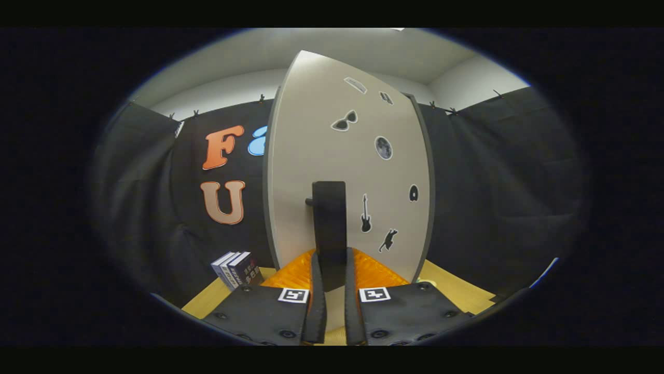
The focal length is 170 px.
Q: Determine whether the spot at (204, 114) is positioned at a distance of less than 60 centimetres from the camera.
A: no
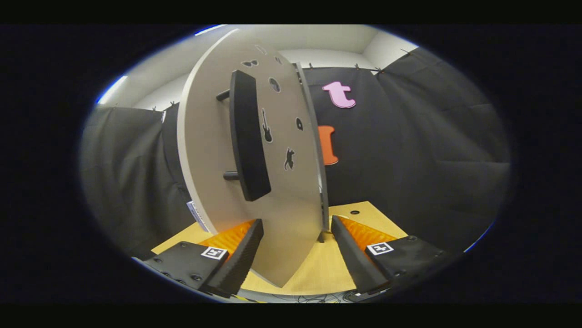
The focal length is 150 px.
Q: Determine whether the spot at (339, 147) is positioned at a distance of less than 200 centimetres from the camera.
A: yes
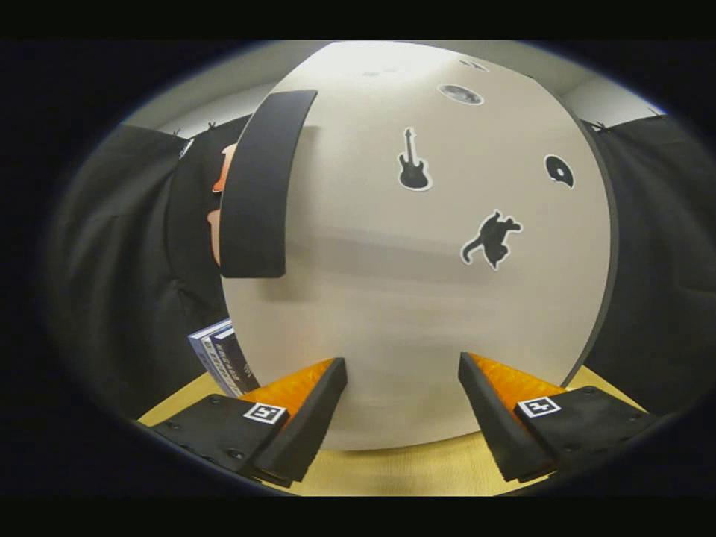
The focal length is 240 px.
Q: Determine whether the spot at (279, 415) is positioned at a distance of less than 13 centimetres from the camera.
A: yes
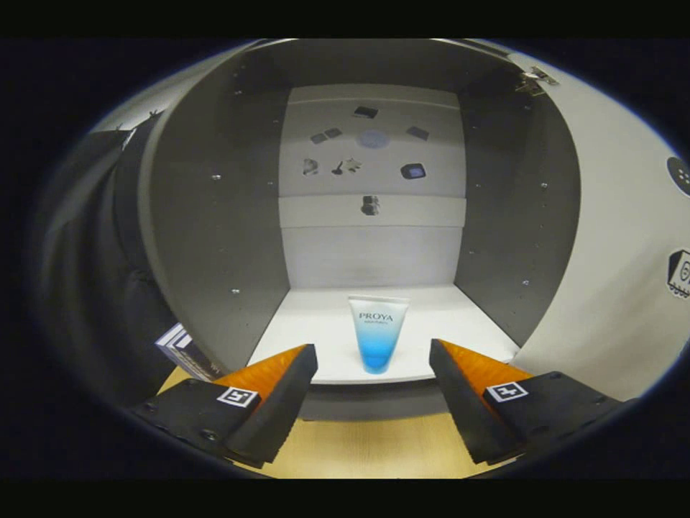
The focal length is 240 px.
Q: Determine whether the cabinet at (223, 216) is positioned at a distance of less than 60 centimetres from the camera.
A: yes
